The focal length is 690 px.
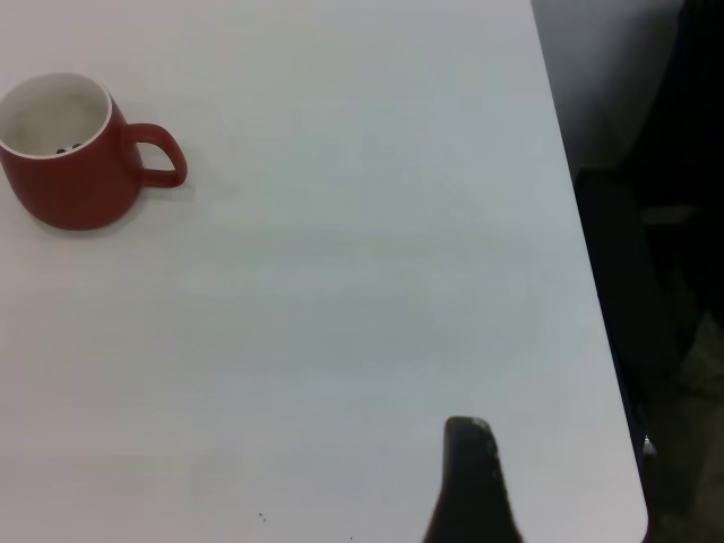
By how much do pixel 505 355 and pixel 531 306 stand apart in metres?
0.049

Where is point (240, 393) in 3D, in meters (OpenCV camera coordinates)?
(-0.080, 0.080, 0.478)

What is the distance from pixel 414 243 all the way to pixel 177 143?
0.712ft

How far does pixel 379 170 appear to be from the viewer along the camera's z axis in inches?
22.90

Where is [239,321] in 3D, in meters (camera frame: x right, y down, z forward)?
(-0.085, 0.033, 0.504)

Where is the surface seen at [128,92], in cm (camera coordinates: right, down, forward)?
(-19.7, -16.1, 60.2)

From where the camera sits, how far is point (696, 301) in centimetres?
90.0

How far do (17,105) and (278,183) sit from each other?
0.197 m

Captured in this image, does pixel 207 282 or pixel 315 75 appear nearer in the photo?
pixel 207 282

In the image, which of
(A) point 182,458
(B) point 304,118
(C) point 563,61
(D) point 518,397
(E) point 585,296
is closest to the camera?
(A) point 182,458

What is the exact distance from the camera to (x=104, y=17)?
64.4cm

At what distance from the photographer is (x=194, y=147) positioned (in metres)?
0.578

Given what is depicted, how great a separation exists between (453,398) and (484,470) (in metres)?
0.391

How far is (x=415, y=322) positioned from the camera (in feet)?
1.689

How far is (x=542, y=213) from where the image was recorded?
1.880 feet

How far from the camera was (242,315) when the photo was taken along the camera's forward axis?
1.663 ft

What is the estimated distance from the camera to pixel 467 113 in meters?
0.620

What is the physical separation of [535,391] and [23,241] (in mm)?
396

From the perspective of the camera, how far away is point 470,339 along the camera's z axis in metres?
0.511

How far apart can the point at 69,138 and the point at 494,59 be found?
0.385 m

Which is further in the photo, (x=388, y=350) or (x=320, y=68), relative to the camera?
(x=320, y=68)

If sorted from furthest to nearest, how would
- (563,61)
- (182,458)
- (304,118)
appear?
(563,61), (304,118), (182,458)

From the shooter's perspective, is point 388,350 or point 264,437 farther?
point 388,350
